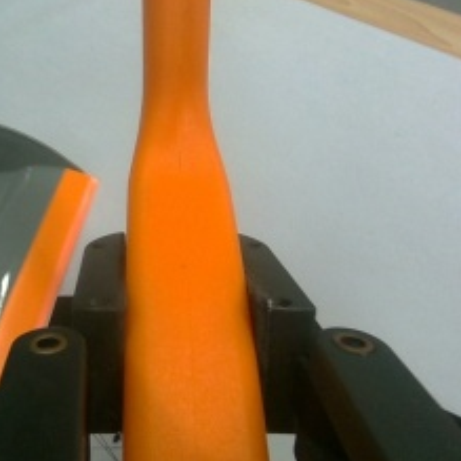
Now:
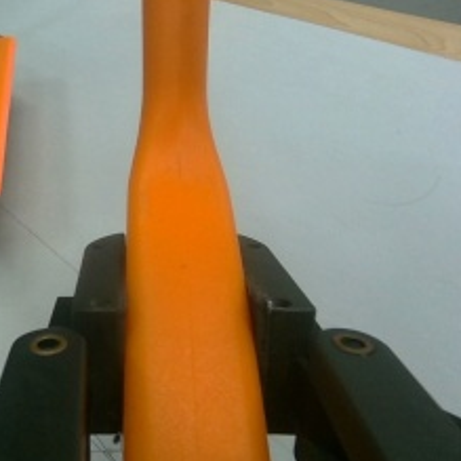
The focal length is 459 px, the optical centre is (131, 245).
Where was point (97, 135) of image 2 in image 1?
hidden
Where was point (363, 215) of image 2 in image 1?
out of view
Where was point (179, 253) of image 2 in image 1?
moved
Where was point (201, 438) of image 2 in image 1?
moved
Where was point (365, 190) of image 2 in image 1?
out of view
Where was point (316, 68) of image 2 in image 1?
[432, 112]
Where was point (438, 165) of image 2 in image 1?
out of view
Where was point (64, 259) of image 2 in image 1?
hidden
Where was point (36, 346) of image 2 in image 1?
on the gripper
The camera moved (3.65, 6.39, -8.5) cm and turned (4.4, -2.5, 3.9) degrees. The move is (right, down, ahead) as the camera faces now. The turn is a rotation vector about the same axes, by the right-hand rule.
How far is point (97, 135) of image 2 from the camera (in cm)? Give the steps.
In image 1: hidden, so can't triangulate
Depth ≈ 31.0 cm
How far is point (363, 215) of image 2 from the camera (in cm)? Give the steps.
In image 1: out of view, so can't triangulate
Depth ≈ 23.6 cm
